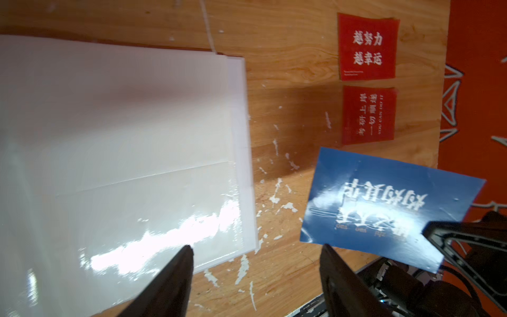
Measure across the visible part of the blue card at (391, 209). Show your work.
True span: about 10.2 cm
Opposite edges: (381, 255), (403, 162)
Span in pixels = sqrt((403 - 381)^2 + (255 - 162)^2) = 96 px
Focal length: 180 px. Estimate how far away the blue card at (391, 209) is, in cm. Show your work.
Depth = focal length * true span / span in pixels = 180 * 10.2 / 96 = 19.1 cm
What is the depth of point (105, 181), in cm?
17.1
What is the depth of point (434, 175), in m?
0.18
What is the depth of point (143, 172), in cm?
18.4
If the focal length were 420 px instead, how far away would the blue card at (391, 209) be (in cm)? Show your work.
Depth = focal length * true span / span in pixels = 420 * 10.2 / 96 = 44.6 cm
